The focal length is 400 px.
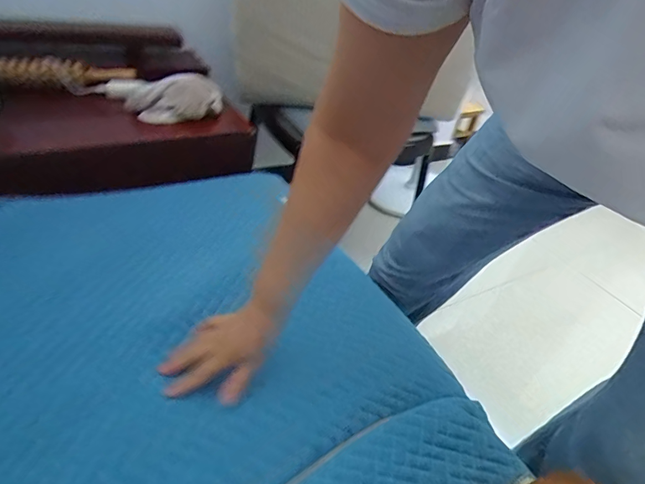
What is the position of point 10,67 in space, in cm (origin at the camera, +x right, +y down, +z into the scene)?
(-68.0, -38.2, 87.5)

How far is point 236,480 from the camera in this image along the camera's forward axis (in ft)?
1.370

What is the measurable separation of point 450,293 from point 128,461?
57.0 centimetres

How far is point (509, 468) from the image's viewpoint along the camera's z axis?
1.519ft

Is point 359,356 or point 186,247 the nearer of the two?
point 359,356

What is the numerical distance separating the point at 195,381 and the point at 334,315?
0.220m

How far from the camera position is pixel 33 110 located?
92.3cm

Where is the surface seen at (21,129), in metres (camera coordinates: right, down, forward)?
(-0.650, -0.243, 0.866)

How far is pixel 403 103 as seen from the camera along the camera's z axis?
331 mm

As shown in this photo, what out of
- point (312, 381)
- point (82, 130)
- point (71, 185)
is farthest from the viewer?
point (82, 130)

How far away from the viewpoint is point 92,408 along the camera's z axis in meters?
0.444

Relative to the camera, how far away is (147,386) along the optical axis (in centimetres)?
48.0

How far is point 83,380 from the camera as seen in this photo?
0.472 meters

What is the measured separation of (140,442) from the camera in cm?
42.4

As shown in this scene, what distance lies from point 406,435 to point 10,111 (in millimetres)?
970

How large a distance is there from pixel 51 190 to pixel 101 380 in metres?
0.592

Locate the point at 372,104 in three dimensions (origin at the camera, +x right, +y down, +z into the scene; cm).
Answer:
(4.1, -11.2, 32.8)

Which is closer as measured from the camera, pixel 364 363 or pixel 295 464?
pixel 295 464

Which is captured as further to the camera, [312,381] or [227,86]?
[227,86]

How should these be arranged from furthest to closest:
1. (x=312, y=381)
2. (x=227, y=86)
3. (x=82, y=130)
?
(x=227, y=86) > (x=82, y=130) > (x=312, y=381)

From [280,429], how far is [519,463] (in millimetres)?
287

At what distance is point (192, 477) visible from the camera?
0.413 metres

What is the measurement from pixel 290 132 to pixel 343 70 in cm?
104.9
